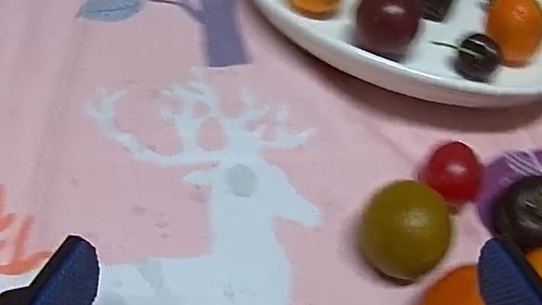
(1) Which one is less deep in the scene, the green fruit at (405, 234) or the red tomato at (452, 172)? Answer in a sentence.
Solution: When the green fruit at (405, 234) and the red tomato at (452, 172) are compared by distance to the camera, the closer is the green fruit.
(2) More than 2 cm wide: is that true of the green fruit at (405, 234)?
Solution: Yes.
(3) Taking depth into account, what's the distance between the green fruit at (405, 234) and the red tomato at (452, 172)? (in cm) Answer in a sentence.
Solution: The green fruit at (405, 234) and the red tomato at (452, 172) are 4.8 cm apart.
